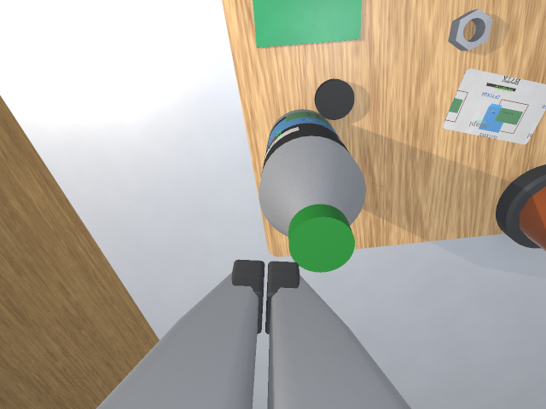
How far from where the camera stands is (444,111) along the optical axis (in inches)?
11.42

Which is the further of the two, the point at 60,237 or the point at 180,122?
the point at 60,237

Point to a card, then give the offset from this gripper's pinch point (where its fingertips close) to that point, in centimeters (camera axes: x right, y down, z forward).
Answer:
(496, 106), offset (21.0, -11.5, 18.4)

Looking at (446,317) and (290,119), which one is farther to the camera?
(446,317)

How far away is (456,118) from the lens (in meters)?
0.291

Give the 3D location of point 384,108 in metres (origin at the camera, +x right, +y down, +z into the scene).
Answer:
(0.105, -0.090, 0.291)

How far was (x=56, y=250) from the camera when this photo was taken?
146.8cm

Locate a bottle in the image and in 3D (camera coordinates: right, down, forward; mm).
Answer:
(311,186), at (20, -9, 159)

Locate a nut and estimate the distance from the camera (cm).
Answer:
(479, 34), 25.5 cm

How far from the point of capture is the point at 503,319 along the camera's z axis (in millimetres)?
399

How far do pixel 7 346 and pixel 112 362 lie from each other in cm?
59.7

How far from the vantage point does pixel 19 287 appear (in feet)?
5.175

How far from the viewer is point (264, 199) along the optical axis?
0.611 ft

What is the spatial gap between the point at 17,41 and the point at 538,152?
19.72 inches

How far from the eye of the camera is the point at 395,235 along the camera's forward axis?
0.350 meters

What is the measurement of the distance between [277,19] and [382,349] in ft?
1.391

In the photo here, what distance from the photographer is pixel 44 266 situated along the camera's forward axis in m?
1.513

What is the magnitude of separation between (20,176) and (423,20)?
1595mm

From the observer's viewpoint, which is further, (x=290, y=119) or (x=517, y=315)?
(x=517, y=315)

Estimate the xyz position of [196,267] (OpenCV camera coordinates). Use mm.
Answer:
(-94, 78, 380)

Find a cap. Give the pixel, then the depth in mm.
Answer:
[334,99], 276 mm
